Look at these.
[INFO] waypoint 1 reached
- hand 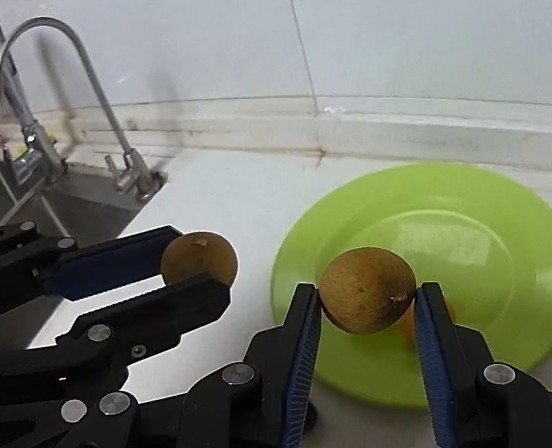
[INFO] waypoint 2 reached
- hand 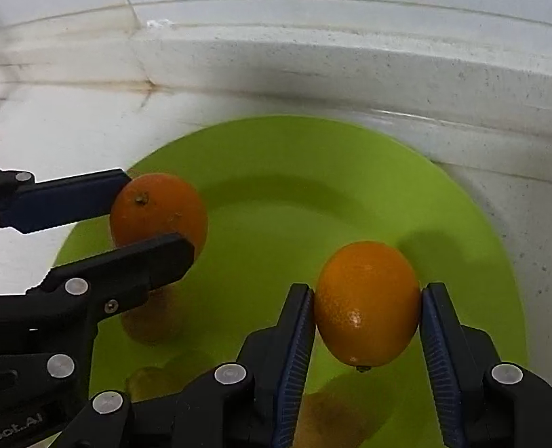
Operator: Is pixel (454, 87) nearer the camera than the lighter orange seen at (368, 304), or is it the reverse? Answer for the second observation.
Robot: The lighter orange seen at (368, 304), by the look of it.
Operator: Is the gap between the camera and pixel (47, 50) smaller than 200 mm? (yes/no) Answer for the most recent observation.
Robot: no
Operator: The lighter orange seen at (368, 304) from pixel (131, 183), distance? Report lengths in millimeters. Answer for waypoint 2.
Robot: 102 mm or so.
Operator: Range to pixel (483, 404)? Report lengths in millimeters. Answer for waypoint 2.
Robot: About 70 mm.
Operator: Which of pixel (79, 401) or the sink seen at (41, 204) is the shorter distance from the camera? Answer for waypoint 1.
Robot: Looks like pixel (79, 401).
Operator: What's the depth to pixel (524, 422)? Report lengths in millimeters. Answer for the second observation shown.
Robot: The camera is 59 mm from pixel (524, 422).
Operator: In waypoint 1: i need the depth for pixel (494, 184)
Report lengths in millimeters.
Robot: The camera is 298 mm from pixel (494, 184).
